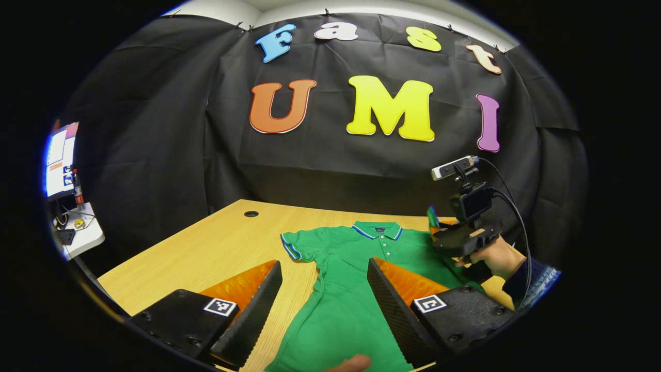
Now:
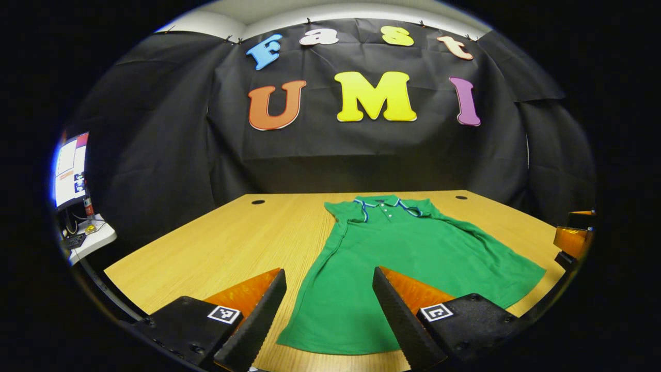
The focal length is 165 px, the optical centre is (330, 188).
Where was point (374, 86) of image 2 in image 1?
[392, 95]
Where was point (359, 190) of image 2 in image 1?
[359, 215]
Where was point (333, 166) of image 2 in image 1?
[335, 183]
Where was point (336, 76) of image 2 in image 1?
[351, 79]
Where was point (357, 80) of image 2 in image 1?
[374, 86]
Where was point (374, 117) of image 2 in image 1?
[387, 132]
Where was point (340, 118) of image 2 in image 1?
[349, 129]
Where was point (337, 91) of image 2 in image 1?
[351, 97]
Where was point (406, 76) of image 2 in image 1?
[429, 88]
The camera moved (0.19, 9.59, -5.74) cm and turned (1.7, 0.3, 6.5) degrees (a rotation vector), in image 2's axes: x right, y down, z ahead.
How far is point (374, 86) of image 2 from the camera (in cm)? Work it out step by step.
In image 1: (392, 95)
Lens distortion: too large to triangulate
Depth by eye ~ 57.7 cm
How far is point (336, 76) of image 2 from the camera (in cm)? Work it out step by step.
In image 1: (351, 79)
Lens distortion: too large to triangulate
Depth by eye ~ 58.0 cm
